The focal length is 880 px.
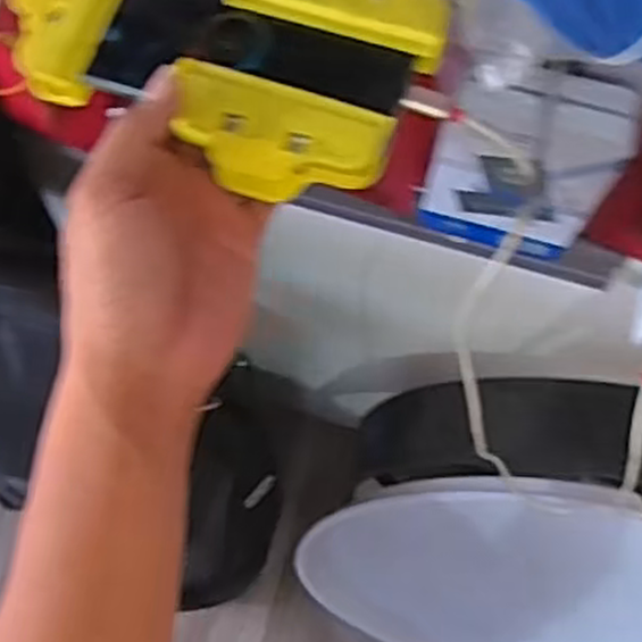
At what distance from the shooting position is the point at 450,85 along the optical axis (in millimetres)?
406

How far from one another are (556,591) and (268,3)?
0.894m

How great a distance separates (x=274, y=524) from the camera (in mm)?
1322

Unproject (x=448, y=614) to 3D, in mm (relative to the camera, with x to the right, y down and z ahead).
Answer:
(163, 378, 1138)

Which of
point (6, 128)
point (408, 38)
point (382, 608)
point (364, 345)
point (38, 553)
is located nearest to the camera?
point (38, 553)

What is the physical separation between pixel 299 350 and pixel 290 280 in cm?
16.6

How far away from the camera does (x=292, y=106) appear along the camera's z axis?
38.0 cm

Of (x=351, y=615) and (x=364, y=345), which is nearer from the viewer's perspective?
(x=364, y=345)

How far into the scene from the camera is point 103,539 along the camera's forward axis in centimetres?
33.5

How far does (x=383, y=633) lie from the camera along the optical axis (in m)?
1.159

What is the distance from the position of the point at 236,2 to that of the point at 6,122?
9.58 inches

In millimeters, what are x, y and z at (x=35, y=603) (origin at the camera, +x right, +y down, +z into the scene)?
(-108, 107, 331)

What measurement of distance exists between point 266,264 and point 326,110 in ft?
1.822

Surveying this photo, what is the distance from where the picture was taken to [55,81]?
15.60 inches

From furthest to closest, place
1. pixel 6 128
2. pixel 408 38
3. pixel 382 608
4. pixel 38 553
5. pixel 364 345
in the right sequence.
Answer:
pixel 382 608 > pixel 364 345 > pixel 6 128 > pixel 408 38 > pixel 38 553

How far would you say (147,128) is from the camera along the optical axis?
0.356 metres

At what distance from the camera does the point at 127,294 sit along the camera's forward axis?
0.338 m

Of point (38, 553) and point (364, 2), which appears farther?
point (364, 2)

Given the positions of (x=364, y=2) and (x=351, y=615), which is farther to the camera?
(x=351, y=615)

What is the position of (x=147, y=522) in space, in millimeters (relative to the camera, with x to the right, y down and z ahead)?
(-68, 79, 343)

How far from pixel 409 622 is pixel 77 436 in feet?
2.969

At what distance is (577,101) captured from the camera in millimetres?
422

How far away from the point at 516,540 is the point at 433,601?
156 mm
